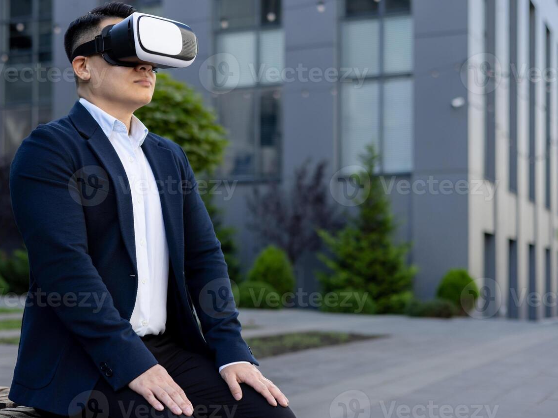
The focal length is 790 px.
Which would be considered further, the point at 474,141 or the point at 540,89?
the point at 540,89

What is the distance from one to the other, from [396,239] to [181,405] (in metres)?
17.5

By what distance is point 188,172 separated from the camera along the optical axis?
2.67 m

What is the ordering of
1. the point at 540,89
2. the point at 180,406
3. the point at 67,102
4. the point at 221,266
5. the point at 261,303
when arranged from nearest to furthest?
the point at 180,406
the point at 221,266
the point at 261,303
the point at 67,102
the point at 540,89

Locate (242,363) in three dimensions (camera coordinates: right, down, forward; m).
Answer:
(-0.11, 0.46, 2.35)

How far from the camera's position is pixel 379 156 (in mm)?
19439

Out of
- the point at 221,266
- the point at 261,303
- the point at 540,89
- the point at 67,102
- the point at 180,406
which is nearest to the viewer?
the point at 180,406

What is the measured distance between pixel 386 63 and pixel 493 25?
3700 mm

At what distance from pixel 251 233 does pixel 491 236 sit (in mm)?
6381

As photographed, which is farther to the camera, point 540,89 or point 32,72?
point 540,89

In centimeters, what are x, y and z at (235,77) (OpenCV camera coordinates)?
(-117, -351, 2102)

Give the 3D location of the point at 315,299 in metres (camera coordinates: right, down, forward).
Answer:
(0.90, 2.22, 19.42)

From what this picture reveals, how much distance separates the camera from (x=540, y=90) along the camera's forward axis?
2796 cm

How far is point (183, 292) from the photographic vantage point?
2367mm

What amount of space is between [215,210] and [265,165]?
1853 millimetres

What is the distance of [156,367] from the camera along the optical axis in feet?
6.90

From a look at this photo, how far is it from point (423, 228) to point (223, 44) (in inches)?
287

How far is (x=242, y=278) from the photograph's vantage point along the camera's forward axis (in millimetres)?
20217

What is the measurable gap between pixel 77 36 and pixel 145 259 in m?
0.73

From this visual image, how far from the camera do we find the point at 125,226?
2247 millimetres

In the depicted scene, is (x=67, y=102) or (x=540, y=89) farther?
(x=540, y=89)

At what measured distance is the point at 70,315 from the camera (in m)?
2.08

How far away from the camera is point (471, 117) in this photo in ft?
62.4
